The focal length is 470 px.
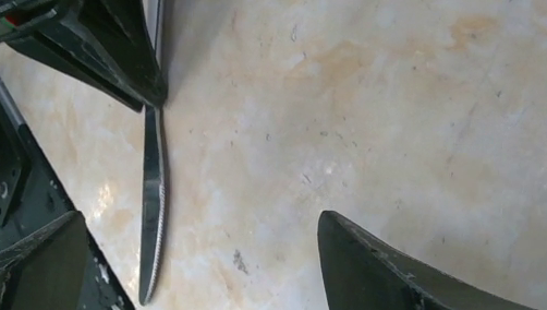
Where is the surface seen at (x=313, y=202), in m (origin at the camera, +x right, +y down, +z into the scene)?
(0.016, 0.020, 0.198)

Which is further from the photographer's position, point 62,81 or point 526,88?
point 62,81

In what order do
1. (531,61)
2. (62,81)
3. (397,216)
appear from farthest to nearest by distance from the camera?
(62,81)
(397,216)
(531,61)

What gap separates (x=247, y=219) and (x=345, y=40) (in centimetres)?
8.9

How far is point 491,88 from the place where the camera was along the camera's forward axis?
0.159 m

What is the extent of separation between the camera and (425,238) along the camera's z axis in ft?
0.553

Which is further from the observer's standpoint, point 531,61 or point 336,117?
point 336,117

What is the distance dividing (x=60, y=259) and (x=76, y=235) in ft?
0.048

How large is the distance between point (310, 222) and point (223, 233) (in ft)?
0.163

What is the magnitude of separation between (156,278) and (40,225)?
0.146 metres

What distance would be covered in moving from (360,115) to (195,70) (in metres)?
0.101

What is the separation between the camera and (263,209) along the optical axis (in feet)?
0.701

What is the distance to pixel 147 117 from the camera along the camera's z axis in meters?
0.269

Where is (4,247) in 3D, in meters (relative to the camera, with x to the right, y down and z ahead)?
(-0.227, 0.078, 0.373)

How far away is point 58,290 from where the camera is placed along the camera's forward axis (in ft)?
0.367

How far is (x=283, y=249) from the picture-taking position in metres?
0.205

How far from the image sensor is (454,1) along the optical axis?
16.8 cm

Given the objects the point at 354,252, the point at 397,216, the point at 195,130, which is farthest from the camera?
the point at 195,130

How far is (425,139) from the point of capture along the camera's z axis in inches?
6.73

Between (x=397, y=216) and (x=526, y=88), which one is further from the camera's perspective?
(x=397, y=216)

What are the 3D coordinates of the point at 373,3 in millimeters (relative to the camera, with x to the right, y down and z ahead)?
(38, -58, 187)

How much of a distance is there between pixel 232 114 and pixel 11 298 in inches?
6.09

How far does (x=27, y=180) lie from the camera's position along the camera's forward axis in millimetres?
365
